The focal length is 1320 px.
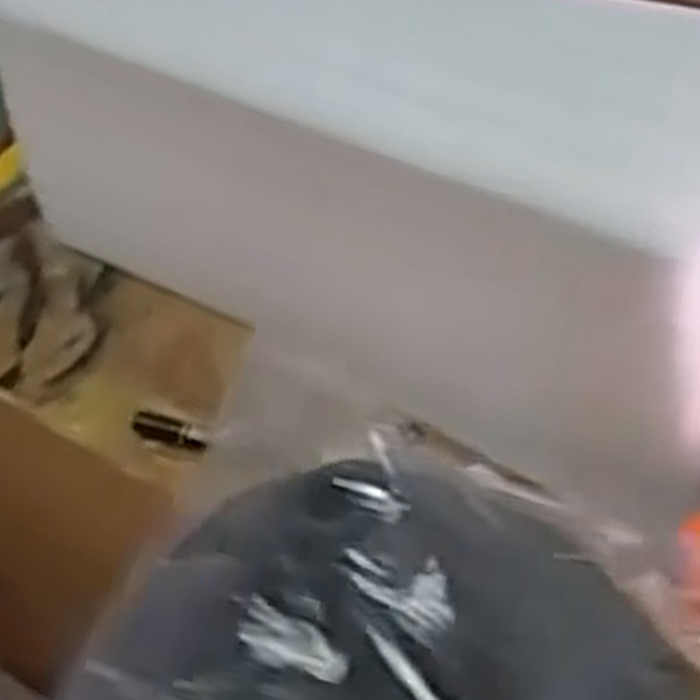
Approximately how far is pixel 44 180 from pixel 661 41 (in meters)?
0.647

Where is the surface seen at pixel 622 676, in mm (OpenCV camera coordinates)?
(71, 85, 349)

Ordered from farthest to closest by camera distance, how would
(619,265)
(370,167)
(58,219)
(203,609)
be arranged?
(58,219) > (370,167) > (619,265) > (203,609)

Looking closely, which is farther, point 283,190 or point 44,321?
point 44,321

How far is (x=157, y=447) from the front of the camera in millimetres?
1106

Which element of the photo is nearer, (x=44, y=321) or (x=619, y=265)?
(x=619, y=265)

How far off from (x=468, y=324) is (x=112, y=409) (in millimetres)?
367

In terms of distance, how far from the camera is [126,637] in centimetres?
36.9

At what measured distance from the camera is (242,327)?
3.936 ft

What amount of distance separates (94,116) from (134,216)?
0.094 m

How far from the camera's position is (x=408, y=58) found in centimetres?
99.6

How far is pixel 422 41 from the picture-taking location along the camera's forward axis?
1.000 m

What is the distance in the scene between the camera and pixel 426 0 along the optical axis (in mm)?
1061

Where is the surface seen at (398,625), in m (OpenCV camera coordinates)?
(0.012, 0.066, 0.323)

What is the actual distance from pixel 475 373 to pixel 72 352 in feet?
1.389

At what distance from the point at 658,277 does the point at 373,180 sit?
23.4cm

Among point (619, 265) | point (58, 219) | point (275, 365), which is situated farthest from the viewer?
point (58, 219)

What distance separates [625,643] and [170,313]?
3.049ft

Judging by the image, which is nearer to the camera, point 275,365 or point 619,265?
point 619,265

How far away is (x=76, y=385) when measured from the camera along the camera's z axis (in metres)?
1.159

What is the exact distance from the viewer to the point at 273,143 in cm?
100.0

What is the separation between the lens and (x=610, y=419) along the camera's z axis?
2.971 ft

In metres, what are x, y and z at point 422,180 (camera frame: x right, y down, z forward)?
(0.050, -0.118, 0.909)
